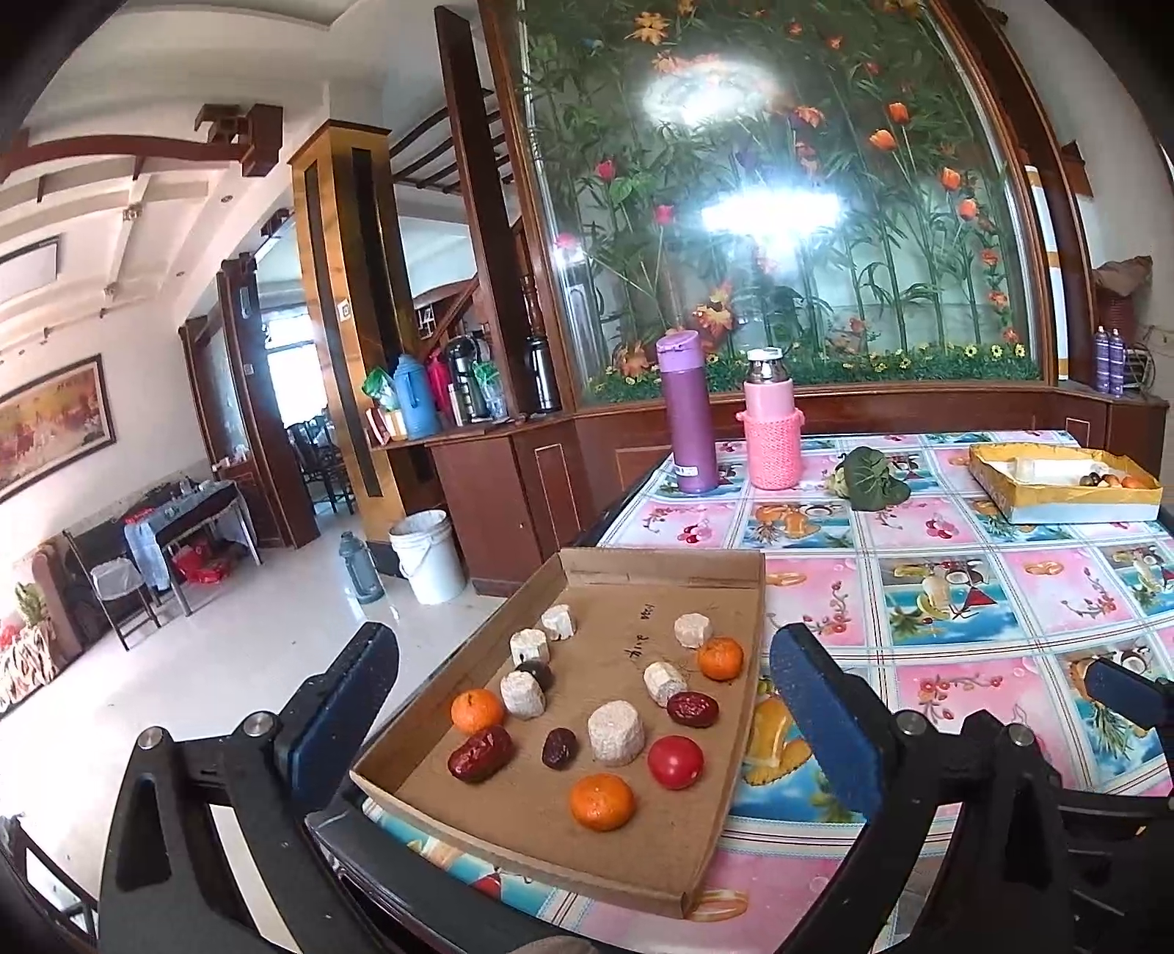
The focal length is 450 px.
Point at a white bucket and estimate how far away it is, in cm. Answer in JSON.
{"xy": [430, 557], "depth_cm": 192.3}
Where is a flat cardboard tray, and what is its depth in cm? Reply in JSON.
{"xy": [660, 569], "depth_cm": 41.7}
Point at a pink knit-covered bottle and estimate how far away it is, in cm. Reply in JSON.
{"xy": [771, 425], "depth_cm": 54.7}
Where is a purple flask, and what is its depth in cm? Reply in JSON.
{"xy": [686, 410], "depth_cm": 60.0}
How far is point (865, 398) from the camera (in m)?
1.200
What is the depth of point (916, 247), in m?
1.011
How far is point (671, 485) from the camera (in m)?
0.674
